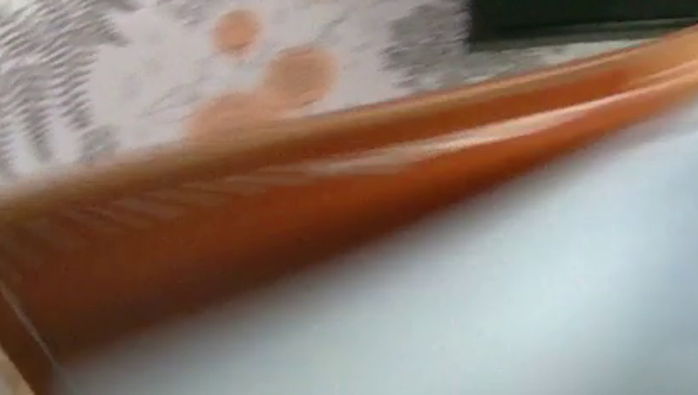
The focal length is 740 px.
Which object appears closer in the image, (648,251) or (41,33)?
(648,251)

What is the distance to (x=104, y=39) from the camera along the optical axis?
353 millimetres

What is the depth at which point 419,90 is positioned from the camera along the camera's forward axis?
0.340 metres

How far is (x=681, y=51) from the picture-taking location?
0.209ft

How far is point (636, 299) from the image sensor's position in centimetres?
7.7

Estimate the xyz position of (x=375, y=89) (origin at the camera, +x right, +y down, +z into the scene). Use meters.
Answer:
(0.013, -0.050, 0.340)

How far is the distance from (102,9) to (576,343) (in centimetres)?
33.2

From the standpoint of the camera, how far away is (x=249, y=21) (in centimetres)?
35.4

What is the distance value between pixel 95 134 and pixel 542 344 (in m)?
0.296

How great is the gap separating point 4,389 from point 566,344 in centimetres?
28.5

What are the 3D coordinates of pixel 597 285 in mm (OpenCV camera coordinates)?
(26, 9, 75)

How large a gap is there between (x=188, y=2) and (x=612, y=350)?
0.319m

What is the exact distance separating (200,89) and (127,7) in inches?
2.29

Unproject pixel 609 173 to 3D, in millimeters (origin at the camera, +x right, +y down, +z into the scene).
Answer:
(25, -2, 69)

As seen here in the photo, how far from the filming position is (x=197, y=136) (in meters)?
0.337

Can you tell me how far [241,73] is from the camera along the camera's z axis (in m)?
0.345

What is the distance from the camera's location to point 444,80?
1.117 ft

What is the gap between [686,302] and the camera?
3.06 inches
